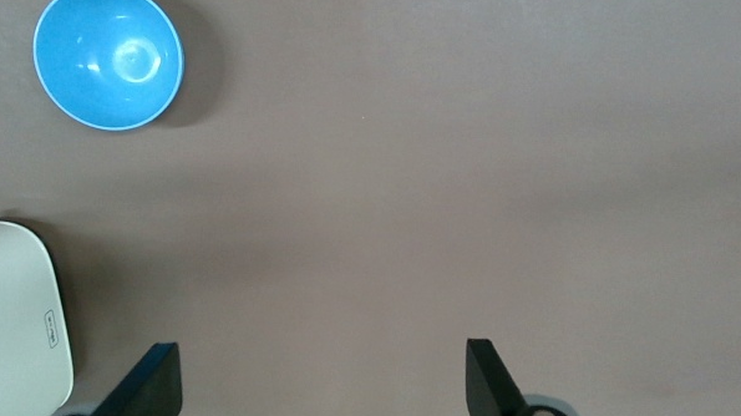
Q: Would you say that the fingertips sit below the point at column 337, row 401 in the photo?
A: no
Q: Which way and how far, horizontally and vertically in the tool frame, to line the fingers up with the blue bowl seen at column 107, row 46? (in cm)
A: left by 23.8 centimetres and up by 15.4 centimetres
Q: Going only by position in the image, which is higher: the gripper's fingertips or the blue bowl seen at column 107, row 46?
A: the blue bowl seen at column 107, row 46
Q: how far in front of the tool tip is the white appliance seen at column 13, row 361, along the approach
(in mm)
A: 271 millimetres
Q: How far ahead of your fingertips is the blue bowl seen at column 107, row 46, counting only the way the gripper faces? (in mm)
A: 328 millimetres
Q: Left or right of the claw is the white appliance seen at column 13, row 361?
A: left
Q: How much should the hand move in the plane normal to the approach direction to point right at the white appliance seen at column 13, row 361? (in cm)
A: left by 31.1 centimetres and down by 14.4 centimetres
